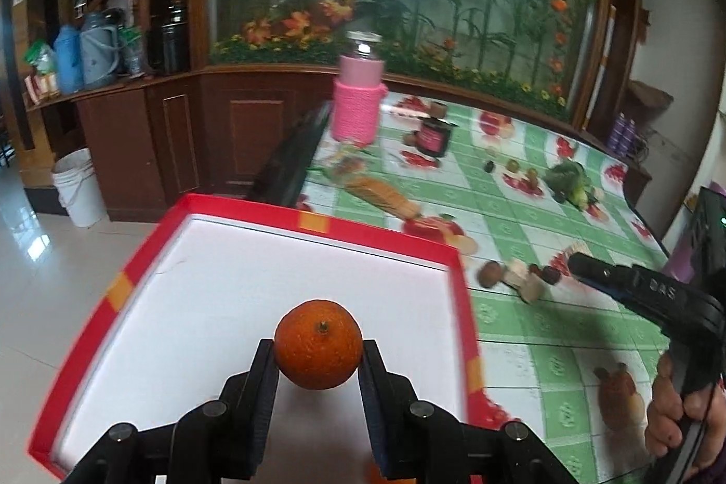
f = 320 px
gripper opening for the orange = 32 mm
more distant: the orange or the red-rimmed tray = The red-rimmed tray
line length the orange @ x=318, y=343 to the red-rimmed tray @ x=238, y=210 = 214 mm
